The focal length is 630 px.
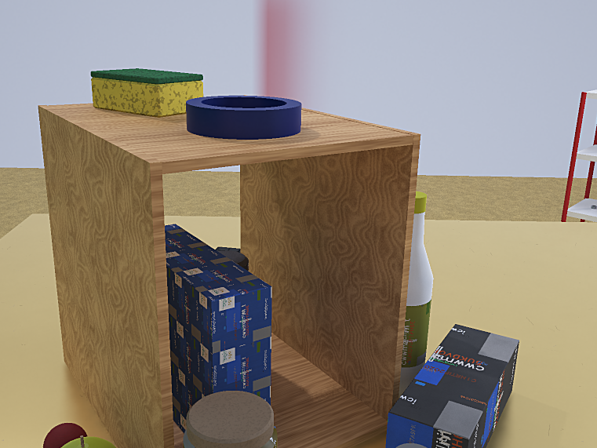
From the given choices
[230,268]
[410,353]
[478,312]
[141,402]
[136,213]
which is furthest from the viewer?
[478,312]

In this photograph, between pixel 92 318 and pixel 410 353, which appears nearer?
pixel 92 318

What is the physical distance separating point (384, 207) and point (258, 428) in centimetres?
24.8

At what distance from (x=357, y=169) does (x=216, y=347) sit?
8.91 inches

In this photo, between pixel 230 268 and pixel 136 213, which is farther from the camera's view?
pixel 230 268

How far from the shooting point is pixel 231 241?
119.6 centimetres

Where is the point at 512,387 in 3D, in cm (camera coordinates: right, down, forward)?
(25.1, 19.2, 73.6)

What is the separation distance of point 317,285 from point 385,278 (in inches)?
4.87

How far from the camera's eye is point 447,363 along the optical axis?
655 millimetres

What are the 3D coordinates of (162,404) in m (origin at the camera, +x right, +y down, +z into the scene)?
(-0.104, 0.139, 0.486)

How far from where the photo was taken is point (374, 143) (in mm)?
536

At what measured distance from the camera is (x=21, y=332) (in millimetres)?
838

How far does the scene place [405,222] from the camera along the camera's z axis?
585mm

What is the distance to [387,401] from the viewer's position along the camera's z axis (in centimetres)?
65.0

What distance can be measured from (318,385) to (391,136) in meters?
0.314

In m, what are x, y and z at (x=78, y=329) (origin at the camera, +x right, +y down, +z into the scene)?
(-0.238, 0.114, 0.682)

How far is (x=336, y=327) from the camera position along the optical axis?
0.708 meters

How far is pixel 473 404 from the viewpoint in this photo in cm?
58.6

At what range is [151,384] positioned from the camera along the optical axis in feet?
1.641

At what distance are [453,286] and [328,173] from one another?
43.3 centimetres

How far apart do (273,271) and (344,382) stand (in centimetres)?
17.3

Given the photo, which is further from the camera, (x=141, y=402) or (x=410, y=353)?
(x=410, y=353)

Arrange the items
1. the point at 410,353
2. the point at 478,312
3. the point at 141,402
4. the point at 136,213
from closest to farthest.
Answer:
the point at 136,213, the point at 141,402, the point at 410,353, the point at 478,312
